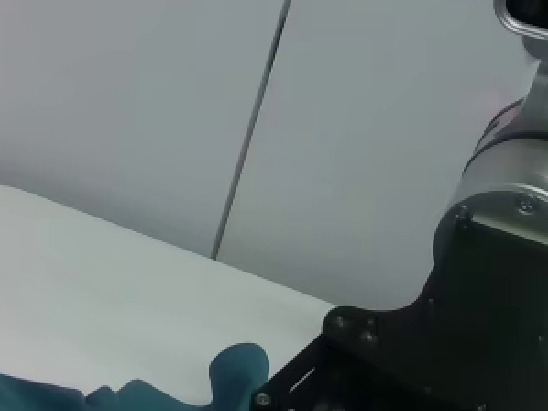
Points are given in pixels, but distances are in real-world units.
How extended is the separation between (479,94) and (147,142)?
10.86 inches

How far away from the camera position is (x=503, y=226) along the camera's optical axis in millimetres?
341

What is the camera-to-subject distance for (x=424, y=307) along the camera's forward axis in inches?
14.21

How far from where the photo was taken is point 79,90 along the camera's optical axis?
94.9 centimetres

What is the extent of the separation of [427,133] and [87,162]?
0.292 m

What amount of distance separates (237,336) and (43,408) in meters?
0.233

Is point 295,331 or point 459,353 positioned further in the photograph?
point 295,331

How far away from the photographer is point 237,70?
2.991 feet

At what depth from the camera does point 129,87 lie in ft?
3.075

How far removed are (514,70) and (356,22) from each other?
126 mm

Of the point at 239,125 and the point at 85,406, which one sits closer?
the point at 85,406

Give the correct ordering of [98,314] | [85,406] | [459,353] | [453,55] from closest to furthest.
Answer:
[459,353]
[85,406]
[98,314]
[453,55]

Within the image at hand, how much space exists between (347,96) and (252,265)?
0.161 m

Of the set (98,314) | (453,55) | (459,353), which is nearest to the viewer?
(459,353)

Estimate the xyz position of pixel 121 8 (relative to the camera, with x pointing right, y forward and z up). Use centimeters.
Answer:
(-12.6, 92.9, 16.4)

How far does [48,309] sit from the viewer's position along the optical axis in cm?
68.6

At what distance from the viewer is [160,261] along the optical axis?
0.868 m

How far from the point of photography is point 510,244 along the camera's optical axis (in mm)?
341

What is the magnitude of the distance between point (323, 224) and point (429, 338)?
0.551m

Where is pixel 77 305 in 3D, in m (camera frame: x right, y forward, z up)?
(-0.125, 0.710, -0.064)

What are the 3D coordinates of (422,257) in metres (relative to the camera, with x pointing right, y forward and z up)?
(0.118, 0.894, -0.042)

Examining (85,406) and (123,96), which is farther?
(123,96)

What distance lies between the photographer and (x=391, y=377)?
1.169 ft
